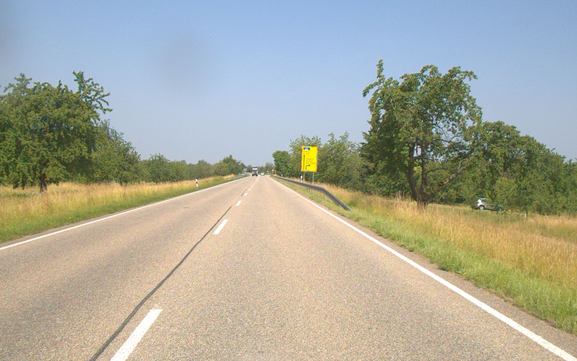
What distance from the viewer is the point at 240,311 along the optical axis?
627 centimetres

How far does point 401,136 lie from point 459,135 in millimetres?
5069

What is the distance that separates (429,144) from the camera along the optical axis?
3217 centimetres

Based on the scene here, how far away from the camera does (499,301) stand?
273 inches

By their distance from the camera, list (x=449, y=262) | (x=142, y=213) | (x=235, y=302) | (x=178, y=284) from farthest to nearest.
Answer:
(x=142, y=213) → (x=449, y=262) → (x=178, y=284) → (x=235, y=302)

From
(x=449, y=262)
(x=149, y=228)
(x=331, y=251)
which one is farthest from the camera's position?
(x=149, y=228)

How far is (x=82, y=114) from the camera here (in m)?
52.4

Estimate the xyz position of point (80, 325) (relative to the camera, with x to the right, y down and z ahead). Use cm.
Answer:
(-204, 136, 546)

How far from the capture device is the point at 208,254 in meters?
10.3

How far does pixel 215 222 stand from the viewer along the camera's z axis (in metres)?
16.9

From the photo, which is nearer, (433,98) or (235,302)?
(235,302)

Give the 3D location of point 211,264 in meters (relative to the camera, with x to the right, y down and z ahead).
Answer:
(-1.28, 1.32, 9.23)

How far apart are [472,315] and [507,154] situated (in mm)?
23917

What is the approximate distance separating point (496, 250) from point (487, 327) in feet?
23.5

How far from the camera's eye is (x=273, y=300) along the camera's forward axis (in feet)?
22.3

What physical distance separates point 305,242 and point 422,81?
16.0 metres

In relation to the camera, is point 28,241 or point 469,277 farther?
point 28,241

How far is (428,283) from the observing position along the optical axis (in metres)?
7.90

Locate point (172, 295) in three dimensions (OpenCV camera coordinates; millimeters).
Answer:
(-1448, 1360, 6909)

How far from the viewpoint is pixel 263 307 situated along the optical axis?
636 cm

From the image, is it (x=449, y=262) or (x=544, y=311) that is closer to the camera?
(x=544, y=311)

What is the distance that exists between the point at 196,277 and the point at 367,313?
2.92 metres

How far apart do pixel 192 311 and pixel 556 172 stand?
249 ft
